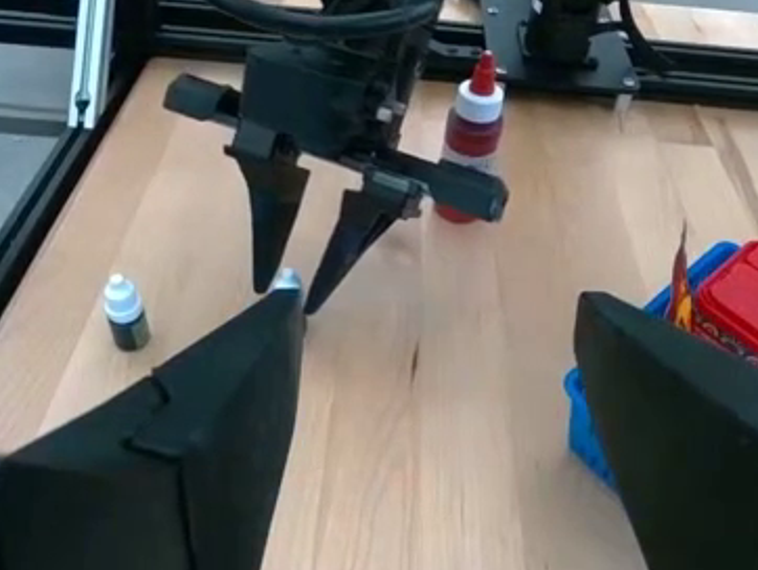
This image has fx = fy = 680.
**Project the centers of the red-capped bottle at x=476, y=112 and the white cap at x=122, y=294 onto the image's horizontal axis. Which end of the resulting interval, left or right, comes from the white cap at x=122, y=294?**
left

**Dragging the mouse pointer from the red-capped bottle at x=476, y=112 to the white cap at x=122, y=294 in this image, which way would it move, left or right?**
left

